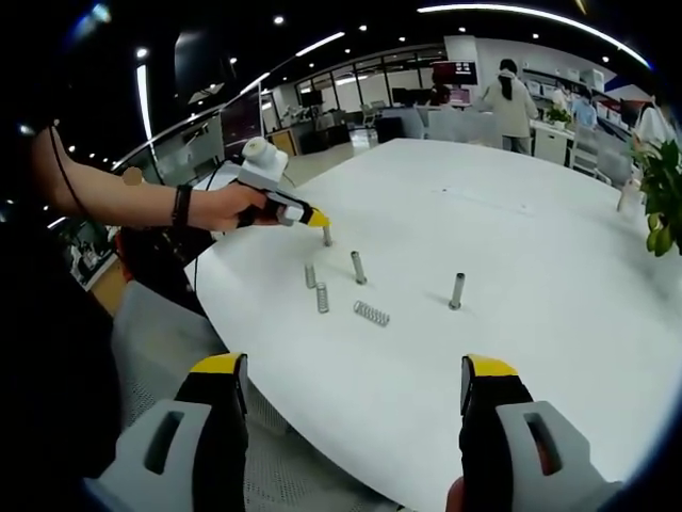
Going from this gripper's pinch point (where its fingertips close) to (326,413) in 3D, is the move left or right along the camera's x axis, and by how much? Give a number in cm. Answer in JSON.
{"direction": "left", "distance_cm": 2.9}

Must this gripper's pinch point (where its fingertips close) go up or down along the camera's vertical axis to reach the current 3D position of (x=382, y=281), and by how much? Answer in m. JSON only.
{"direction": "up", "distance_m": 0.031}

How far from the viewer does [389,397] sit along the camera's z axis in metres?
0.209

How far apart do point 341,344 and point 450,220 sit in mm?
326

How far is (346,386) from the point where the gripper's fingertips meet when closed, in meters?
0.131

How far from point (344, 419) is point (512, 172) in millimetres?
816

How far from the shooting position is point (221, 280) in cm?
43.5

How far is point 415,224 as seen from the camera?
17.32 inches

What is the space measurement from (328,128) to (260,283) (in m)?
5.192

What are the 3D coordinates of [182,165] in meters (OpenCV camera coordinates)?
(-4.405, -2.507, 4.379)

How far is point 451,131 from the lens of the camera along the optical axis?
103.0 centimetres

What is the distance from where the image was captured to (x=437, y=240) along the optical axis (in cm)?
38.8

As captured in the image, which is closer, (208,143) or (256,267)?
(256,267)

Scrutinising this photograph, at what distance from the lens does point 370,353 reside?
25.6 centimetres

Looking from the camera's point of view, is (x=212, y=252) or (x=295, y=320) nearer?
(x=295, y=320)

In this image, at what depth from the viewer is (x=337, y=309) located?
1.041 feet

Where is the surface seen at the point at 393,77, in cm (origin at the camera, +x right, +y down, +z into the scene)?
(115.9, -477.7, 436.9)

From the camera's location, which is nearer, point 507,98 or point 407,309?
point 407,309

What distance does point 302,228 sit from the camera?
1.699ft

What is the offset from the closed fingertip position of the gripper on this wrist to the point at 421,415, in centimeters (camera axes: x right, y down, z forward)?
(7.0, 9.8, 5.9)

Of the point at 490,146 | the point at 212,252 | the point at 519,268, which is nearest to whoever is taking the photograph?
the point at 519,268

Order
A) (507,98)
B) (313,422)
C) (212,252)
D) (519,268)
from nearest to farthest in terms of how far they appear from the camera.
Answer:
(313,422), (519,268), (212,252), (507,98)

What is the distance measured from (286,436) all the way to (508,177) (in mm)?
819

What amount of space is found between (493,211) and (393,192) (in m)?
0.264

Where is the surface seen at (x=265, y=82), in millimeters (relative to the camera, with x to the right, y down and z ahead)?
(-2303, -4914, 4477)

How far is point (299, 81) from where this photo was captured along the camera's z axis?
465.7cm

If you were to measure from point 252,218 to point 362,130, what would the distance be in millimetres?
5441
